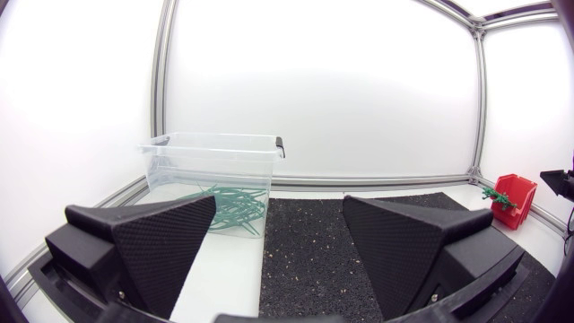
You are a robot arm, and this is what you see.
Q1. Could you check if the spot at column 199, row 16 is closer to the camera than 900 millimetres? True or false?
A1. True

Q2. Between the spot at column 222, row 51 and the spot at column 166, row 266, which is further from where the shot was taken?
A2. The spot at column 222, row 51

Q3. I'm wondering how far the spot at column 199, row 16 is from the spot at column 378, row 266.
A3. 744 millimetres

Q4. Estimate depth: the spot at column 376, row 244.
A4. 72 millimetres

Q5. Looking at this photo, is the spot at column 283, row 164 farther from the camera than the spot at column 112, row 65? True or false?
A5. True

